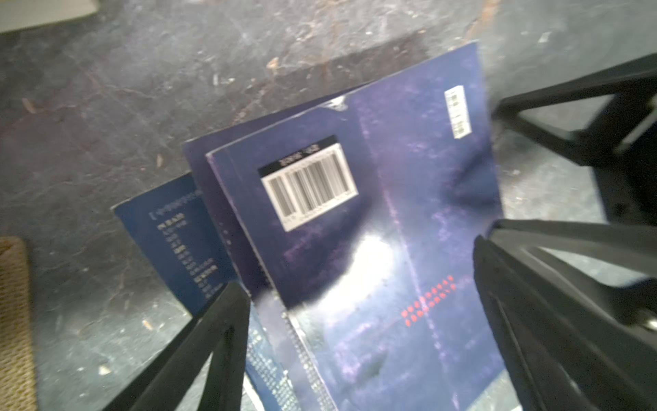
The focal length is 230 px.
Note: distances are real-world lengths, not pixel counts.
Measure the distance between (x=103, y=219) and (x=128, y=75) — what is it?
0.219 feet

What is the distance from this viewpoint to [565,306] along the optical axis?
63mm

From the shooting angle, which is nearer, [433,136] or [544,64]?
[433,136]

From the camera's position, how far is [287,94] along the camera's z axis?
142 mm

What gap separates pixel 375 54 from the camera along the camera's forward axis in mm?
164

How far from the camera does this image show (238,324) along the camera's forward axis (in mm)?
87

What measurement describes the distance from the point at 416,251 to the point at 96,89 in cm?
17.7

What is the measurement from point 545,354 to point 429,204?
7.2 cm

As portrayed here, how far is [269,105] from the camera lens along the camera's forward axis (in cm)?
13.8

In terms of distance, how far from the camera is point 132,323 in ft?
0.375

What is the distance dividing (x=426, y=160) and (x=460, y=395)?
0.143 m

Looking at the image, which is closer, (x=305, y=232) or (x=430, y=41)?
(x=305, y=232)

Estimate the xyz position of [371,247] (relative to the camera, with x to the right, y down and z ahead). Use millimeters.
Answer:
(22, 23, 117)

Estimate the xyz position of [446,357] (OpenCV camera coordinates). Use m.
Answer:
(0.073, 0.092, 0.141)

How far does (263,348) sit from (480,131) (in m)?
0.173

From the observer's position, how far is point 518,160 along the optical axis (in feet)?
0.731

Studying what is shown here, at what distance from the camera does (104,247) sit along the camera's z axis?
11.0 centimetres

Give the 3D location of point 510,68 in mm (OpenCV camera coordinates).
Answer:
(172, -115, 217)

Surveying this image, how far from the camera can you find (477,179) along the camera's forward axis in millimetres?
143

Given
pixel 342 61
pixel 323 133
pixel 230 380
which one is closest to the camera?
pixel 230 380

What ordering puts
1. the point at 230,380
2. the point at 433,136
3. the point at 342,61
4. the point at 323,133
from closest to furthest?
the point at 230,380 < the point at 323,133 < the point at 433,136 < the point at 342,61

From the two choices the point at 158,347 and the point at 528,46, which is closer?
the point at 158,347

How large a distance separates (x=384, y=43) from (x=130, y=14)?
0.150m
